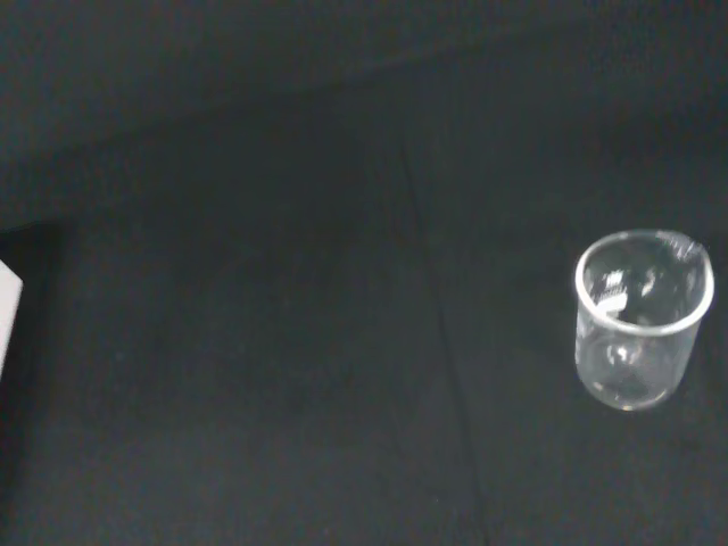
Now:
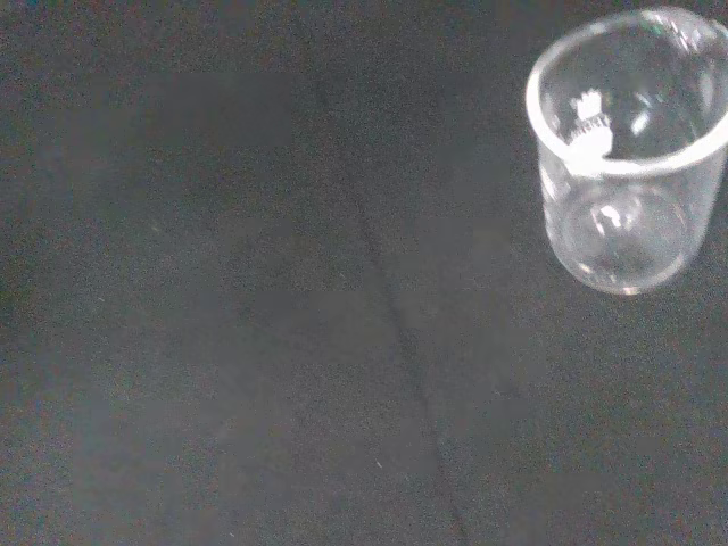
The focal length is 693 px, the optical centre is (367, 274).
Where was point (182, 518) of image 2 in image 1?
[292, 515]
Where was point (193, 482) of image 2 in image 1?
[302, 492]
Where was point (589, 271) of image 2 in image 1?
[601, 389]
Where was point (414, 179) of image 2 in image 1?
[483, 303]
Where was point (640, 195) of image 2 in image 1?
[642, 344]
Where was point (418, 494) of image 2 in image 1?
[464, 524]
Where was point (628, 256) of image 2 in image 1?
[629, 383]
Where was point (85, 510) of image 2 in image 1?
[220, 499]
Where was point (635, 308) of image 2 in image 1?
[629, 420]
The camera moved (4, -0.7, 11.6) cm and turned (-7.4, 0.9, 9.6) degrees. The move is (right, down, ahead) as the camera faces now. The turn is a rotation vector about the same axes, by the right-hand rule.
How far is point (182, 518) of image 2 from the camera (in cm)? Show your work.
Match in image 1: (292, 515)
Lens distortion: small
With the camera's turn undone = (292, 515) rotated by (7.4, -0.9, -9.6) degrees = (316, 429)
Shift in x = 316 − 182 = 134 px
Pixels from centre = 316 − 367 = -51 px
Depth = (focal length × move right − pixels from centre × move ahead) ÷ shift = (693 × 4 − (-51) × 11.6) ÷ 134 = (2772 − (-591.6)) ÷ 134 = 3363.6 ÷ 134 = 25.1 cm
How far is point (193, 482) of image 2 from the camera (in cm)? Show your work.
Match in image 1: (302, 492)
Lens distortion: small
With the camera's turn undone = (302, 492) rotated by (7.4, -0.9, -9.6) degrees = (322, 406)
Shift in x = 322 − 193 = 129 px
Pixels from centre = 322 − 367 = -45 px
Depth = (focal length × move right − pixels from centre × move ahead) ÷ shift = (693 × 4 − (-45) × 11.6) ÷ 129 = (2772 − (-522)) ÷ 129 = 3294 ÷ 129 = 25.5 cm
